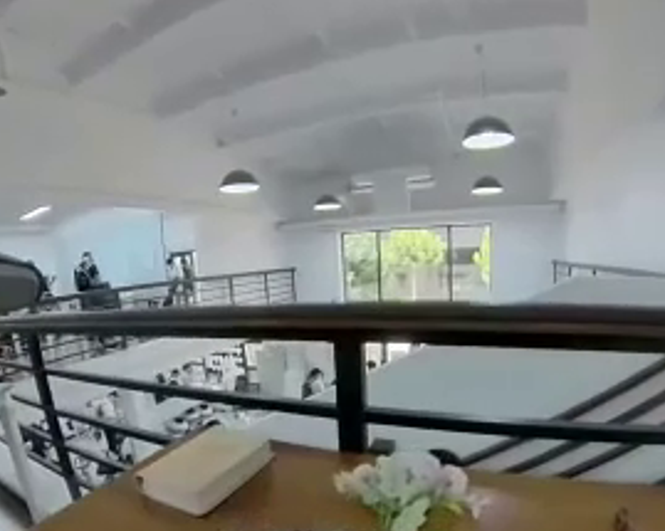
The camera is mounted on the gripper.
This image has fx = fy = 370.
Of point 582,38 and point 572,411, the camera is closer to point 572,411.
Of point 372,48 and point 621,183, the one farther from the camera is point 372,48.
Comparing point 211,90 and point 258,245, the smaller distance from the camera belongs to point 211,90.
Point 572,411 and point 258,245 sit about 5.76 metres from each other.
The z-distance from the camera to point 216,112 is 5.39 metres.
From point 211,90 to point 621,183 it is 5.00 metres.
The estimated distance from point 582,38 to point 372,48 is 2.43 metres.
